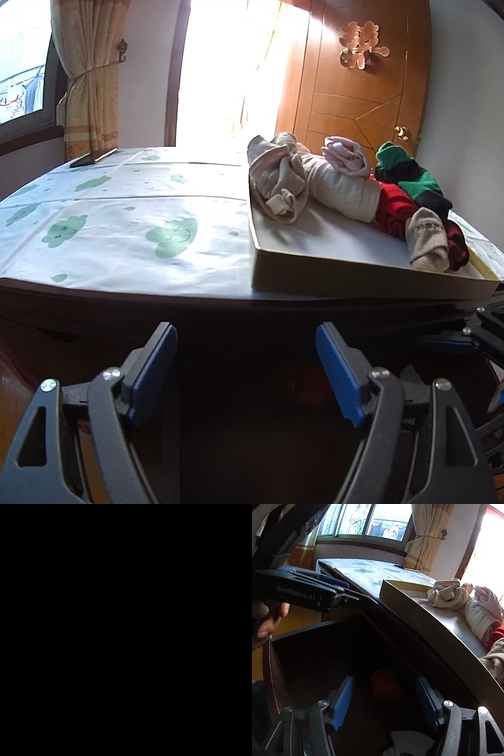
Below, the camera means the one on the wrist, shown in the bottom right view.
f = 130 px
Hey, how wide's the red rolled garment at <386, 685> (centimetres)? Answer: Just about 5 centimetres.
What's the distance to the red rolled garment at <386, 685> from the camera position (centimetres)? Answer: 22 centimetres from the camera.
